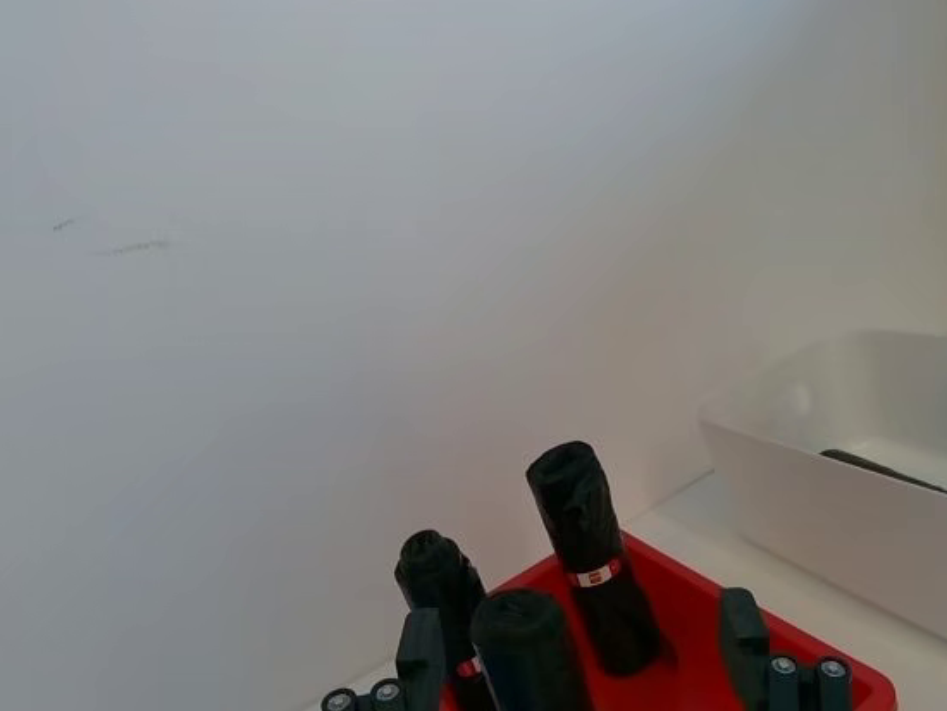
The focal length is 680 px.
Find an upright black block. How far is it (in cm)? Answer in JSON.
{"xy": [534, 675], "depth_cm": 27.8}
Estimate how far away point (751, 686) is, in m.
0.16
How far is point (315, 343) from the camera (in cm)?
47.8
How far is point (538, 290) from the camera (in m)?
0.55
